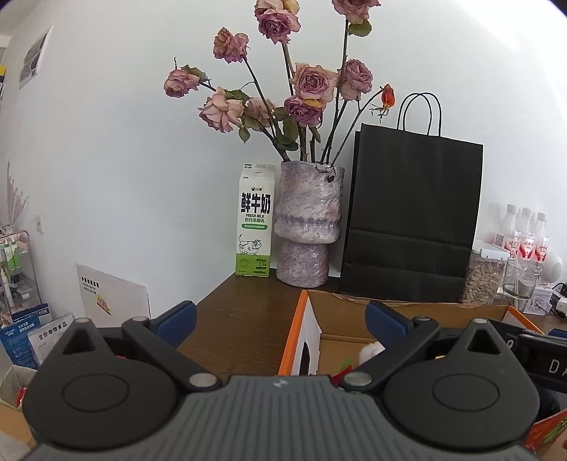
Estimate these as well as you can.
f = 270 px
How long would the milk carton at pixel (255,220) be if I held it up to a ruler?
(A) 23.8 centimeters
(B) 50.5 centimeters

A

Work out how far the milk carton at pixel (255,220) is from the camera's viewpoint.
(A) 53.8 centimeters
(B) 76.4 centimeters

A

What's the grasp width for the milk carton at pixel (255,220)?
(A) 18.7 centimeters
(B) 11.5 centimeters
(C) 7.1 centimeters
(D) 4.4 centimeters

C

